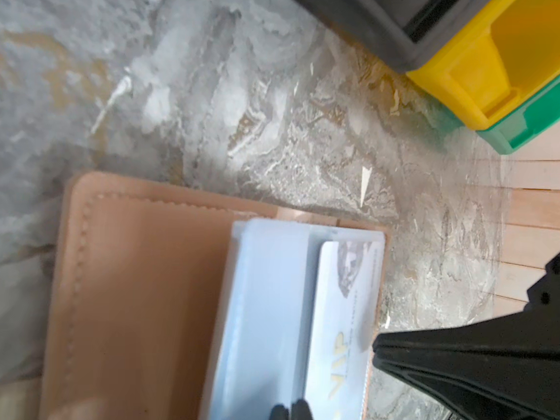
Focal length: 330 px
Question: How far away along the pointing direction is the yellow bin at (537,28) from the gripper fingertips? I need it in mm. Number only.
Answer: 151

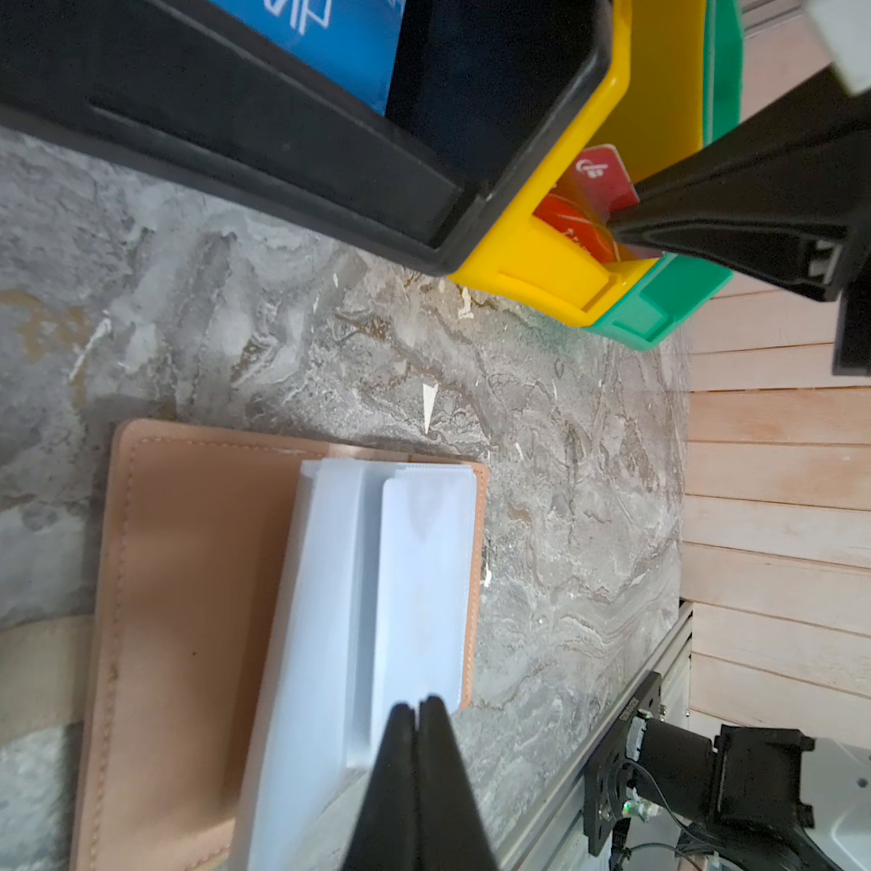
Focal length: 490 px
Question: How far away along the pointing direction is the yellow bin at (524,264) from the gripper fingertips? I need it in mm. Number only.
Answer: 123

